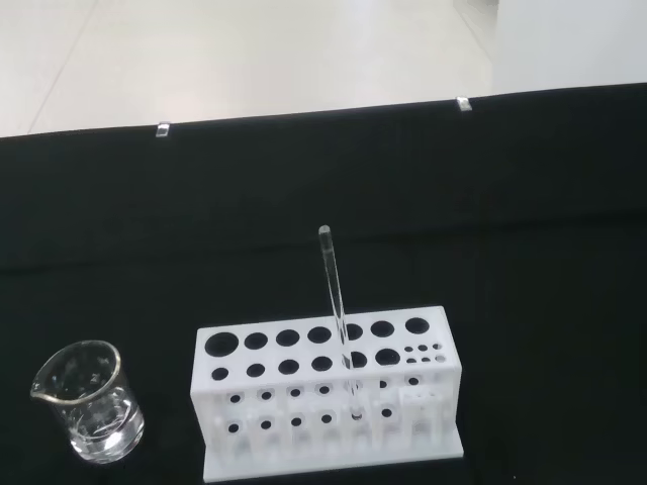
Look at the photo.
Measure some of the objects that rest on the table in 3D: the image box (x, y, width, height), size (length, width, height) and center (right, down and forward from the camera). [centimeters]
white test tube rack: [190, 306, 273, 176], [22.5, 9.8, 8.7], [0.3, 13.5, 55.6] cm
glass beaker: [30, 341, 115, 123], [7.0, 6.7, 9.5], [-20.3, 14.5, 55.5] cm

